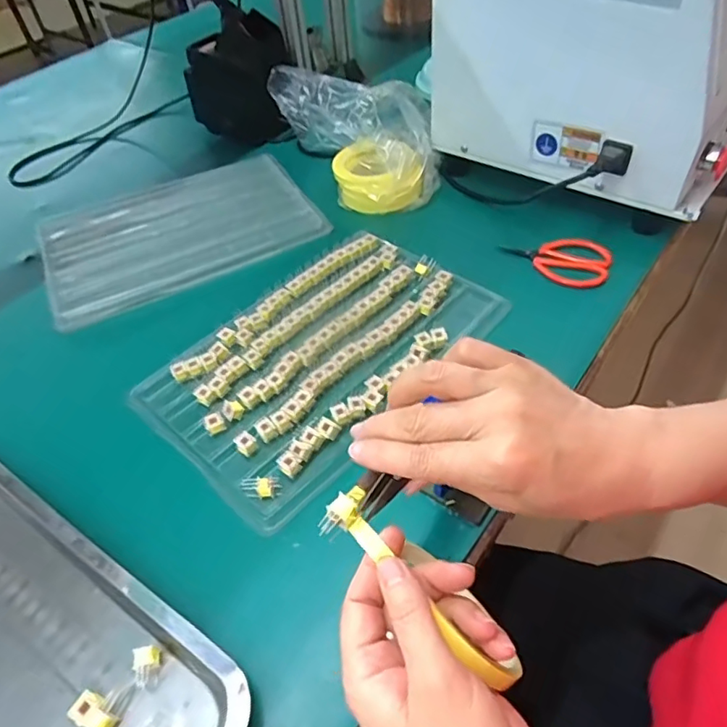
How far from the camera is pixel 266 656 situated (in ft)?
1.21

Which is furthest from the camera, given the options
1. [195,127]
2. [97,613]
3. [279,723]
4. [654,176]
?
[195,127]

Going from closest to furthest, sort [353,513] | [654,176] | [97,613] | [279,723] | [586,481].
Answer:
[586,481] → [353,513] → [279,723] → [97,613] → [654,176]

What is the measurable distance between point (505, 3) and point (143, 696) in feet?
2.18

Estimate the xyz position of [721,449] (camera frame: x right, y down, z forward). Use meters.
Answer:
(0.179, 0.043, 0.276)

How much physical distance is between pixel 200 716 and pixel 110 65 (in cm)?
112.6

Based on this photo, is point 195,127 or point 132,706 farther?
point 195,127

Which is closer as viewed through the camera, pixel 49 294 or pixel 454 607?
pixel 454 607

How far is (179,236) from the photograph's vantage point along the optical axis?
68.0 cm

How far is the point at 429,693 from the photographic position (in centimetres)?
23.1

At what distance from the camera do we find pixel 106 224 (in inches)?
27.68

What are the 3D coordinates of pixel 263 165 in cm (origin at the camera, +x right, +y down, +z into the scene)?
(-13.9, -27.4, 76.4)

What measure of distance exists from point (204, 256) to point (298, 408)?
0.27 metres

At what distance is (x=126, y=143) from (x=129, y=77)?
0.20 meters

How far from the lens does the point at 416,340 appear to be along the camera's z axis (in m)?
0.52

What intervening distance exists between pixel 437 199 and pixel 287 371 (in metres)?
0.34

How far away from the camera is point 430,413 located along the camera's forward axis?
0.28m

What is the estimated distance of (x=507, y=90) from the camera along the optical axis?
0.61 metres

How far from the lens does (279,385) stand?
50.1cm

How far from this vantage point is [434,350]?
52.8cm

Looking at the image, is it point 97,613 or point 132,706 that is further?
point 97,613

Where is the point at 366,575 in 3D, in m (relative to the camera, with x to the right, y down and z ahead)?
(0.001, 0.109, 0.284)

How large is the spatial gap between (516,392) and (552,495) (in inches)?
1.98
